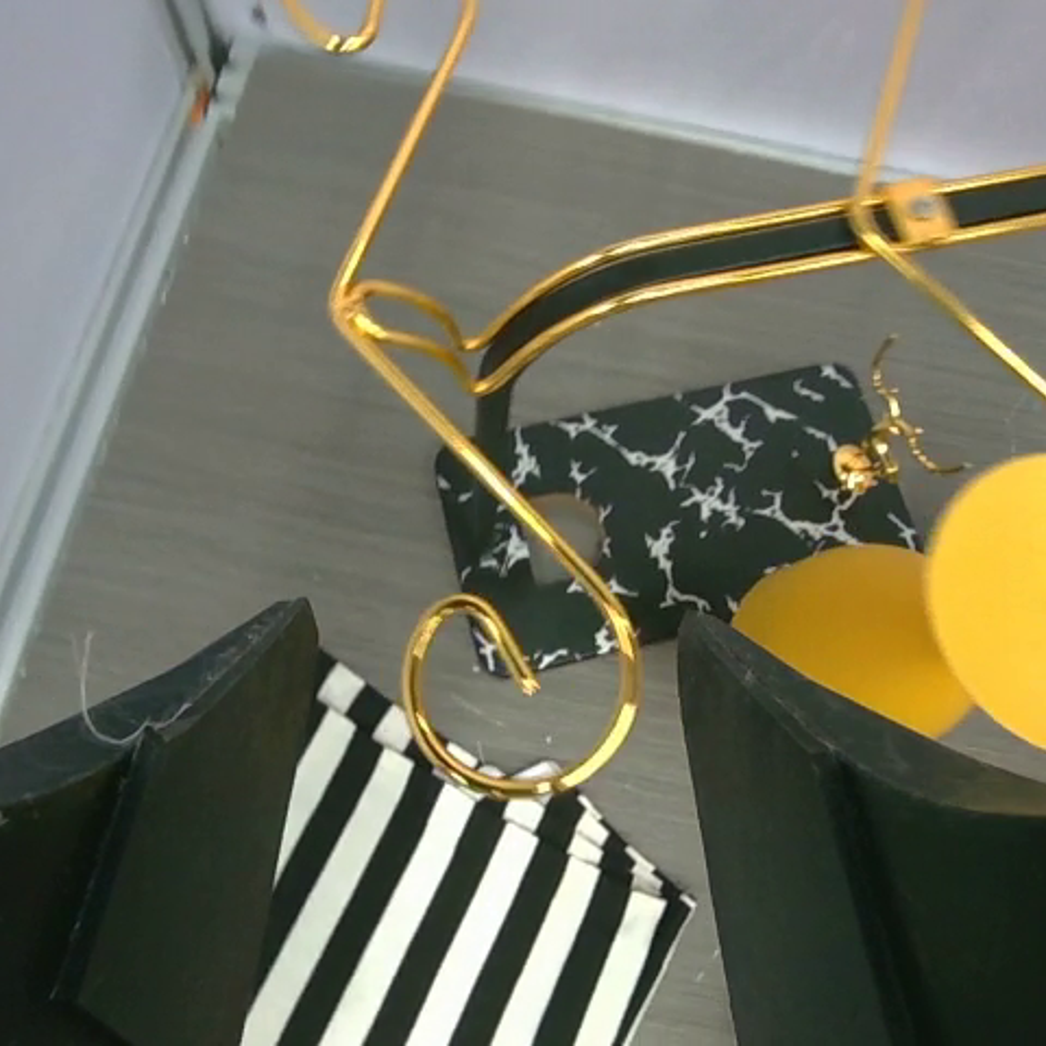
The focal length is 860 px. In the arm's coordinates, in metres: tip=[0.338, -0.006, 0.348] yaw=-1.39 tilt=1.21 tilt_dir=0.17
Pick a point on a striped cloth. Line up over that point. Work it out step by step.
Striped cloth: pixel (449, 916)
Going straight down, the gripper lands at: (474, 756)
Offset right in the image ≈ -0.010 m
Offset up in the image ≈ -0.079 m
Image right, in the arm's axes = (cos(yaw), sin(yaw)) = (cos(-1.39), sin(-1.39)) = (0.180, -0.984)
Image up, in the arm's axes = (-sin(yaw), cos(yaw)) = (0.984, 0.180)
Move = offset right × image right + offset up × image up = -0.010 × (0.180, -0.984) + (-0.079) × (0.984, 0.180) = (-0.080, -0.004) m
Target = tip + move = (0.338, -0.006) + (-0.080, -0.004) = (0.258, -0.010) m
Length of the move = √((-0.080)² + (-0.004)²) = 0.080 m
Lined up to begin with (within 0.02 m)? 0.080 ≥ 0.02, so no
